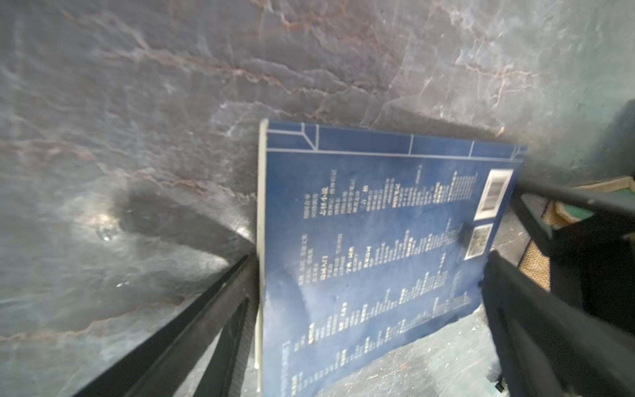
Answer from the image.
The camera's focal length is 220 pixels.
**Question:** i need the depth for the book near (371, 257)
Report lengths in mm. A rough figure will do. Leave out the unit.
**Answer:** 111

**Question:** Depth of the surface at (470, 124) from the viewer, in mm? A rough figure will do. Leave out the unit.
**Answer:** 137

**Question:** how far away is the surface at (401, 234) from the camera in this shot
Report lengths in mm. A rough figure will do. Leave out the unit.
**Answer:** 115

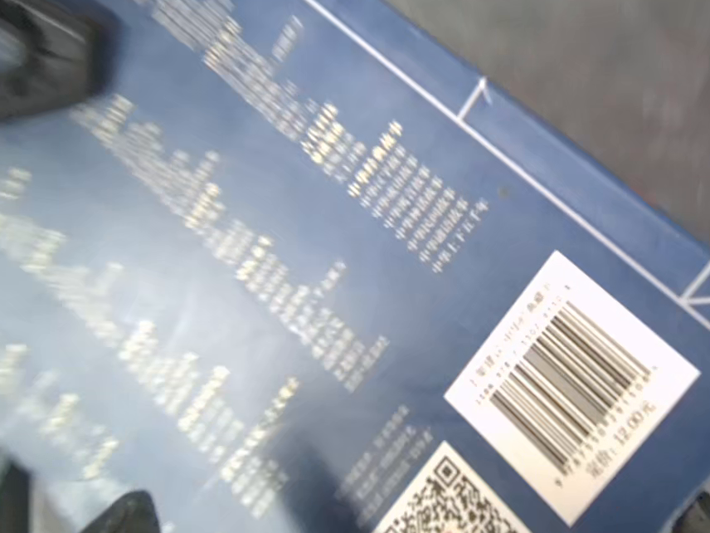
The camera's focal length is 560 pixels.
**Question:** i need the depth for the book near (324, 254)
Report lengths in mm. A rough figure will do. Leave out the unit.
**Answer:** 114

**Question:** Depth of the surface at (212, 78) from the viewer, in mm? A rough figure will do. Leave out the unit.
**Answer:** 125

**Question:** how far away is the surface at (41, 101) from the camera in this shot
Report lengths in mm. A rough figure will do. Leave out the unit.
**Answer:** 135

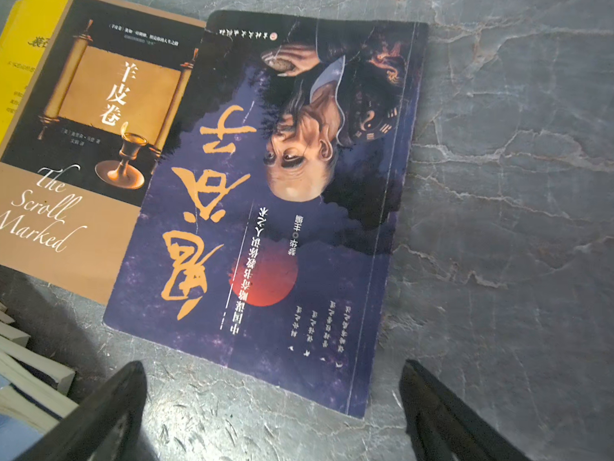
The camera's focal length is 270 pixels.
**Question:** i need the depth for the surface at (422, 66)
Report lengths in mm. A rough figure will do. Leave out the unit.
**Answer:** 169

**Question:** Depth of the surface at (597, 405) from the viewer, in mm? A rough figure will do. Leave out the unit.
**Answer:** 132

**Question:** how far away is the dark blue book near (270, 227) from the camera in this shot
Report lengths in mm. A rough figure will do. Leave out the unit.
**Answer:** 159

